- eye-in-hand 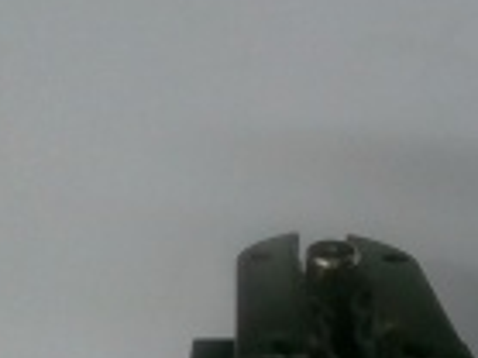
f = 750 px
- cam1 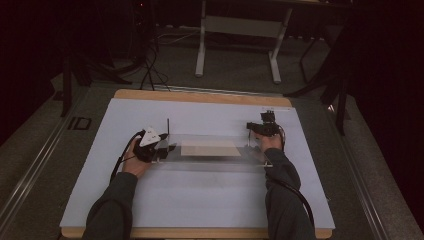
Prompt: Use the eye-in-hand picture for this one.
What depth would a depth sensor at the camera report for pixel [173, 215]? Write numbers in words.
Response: Seventeen centimetres.

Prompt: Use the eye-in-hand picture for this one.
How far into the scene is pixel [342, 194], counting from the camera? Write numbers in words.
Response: Sixteen centimetres.

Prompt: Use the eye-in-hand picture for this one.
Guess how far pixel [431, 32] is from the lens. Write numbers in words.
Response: Eighteen centimetres.

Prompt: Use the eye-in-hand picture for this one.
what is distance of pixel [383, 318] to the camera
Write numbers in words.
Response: Eight centimetres.

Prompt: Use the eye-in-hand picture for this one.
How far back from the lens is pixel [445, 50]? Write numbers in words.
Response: Seventeen centimetres.

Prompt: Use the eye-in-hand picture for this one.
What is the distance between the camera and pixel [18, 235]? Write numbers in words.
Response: Nineteen centimetres.

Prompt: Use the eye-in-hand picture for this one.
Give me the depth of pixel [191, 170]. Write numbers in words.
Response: Eighteen centimetres.

